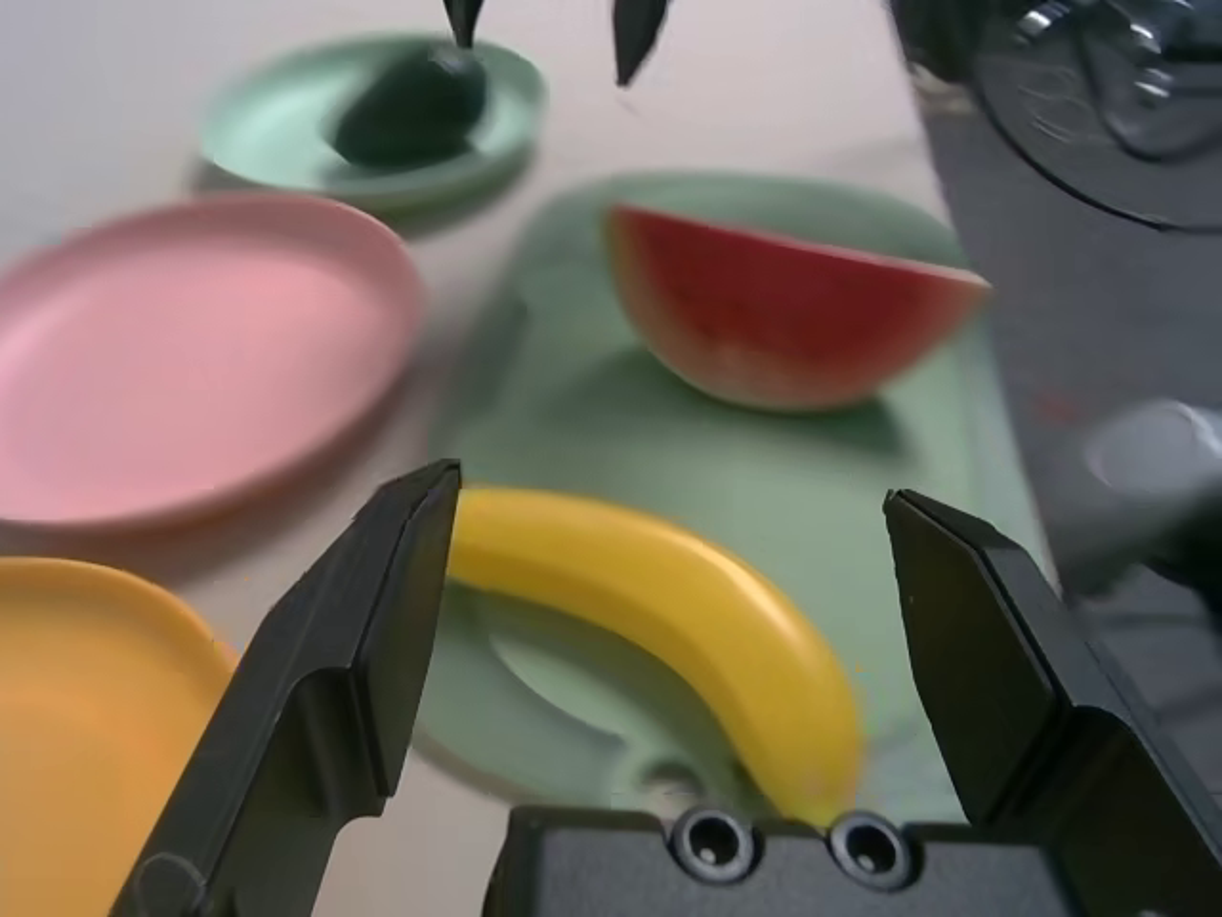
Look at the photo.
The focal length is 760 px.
Question: Does the watermelon have a width above 0.03 m?
Answer: Yes.

Question: For a robot that picked up the avocado, which way would it carry it to reach the watermelon, left or right in the frame?
Answer: right

Question: Consider the watermelon. Is the green plate at pixel (270, 125) to its right or its left in the image?
Answer: left

